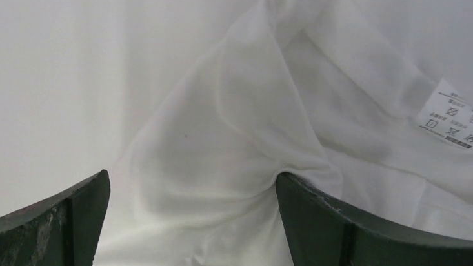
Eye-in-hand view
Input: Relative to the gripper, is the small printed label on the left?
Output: Nope
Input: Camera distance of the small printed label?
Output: 11.6 centimeters
